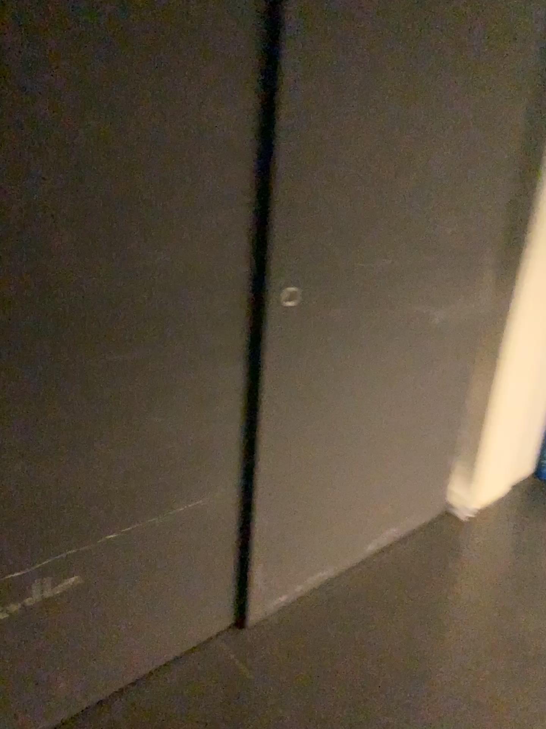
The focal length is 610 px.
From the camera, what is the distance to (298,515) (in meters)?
1.92

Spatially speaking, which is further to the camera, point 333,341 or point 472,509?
point 472,509

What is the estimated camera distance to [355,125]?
1531 millimetres

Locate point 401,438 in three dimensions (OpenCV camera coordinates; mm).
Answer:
(467, 296, 2193)

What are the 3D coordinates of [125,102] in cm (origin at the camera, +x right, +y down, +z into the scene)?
(-28, -48, 115)

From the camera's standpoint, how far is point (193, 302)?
1421mm

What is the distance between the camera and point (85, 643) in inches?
60.3

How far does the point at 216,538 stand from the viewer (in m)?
1.75

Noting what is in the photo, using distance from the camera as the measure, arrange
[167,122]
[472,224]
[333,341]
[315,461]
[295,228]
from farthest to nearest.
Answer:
[472,224], [315,461], [333,341], [295,228], [167,122]

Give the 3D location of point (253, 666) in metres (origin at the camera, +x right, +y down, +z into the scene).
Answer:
(-0.05, 0.89, 1.74)

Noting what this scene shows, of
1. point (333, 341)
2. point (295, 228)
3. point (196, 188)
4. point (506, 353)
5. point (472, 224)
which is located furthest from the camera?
point (506, 353)

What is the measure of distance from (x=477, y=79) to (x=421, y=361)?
904 mm

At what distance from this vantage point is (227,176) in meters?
1.37

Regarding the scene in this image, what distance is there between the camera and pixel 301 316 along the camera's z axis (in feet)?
5.35

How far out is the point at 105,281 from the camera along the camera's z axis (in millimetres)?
1232

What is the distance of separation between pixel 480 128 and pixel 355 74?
0.63 meters

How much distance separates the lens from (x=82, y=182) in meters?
1.13

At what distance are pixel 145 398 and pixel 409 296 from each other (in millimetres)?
953

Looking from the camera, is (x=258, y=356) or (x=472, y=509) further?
(x=472, y=509)

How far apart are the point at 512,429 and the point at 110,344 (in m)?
1.95

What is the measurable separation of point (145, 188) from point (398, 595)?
5.13 feet

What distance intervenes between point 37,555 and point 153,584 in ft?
1.27
